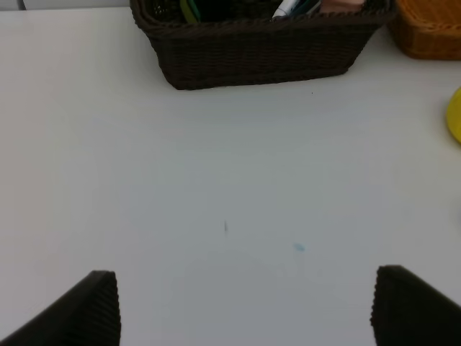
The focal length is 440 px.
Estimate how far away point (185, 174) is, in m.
0.464
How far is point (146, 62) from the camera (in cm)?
57.8
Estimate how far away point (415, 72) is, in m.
0.603
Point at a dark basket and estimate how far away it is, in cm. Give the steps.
Pixel: (259, 50)
Endpoints: (151, 45), (365, 45)
Size in the image = 365 - 151 = 214 px
Actual size ≈ 25.3 cm
Depth = focal length * actual size / size in the image = 440 * 25.3 / 214 = 52.0 cm
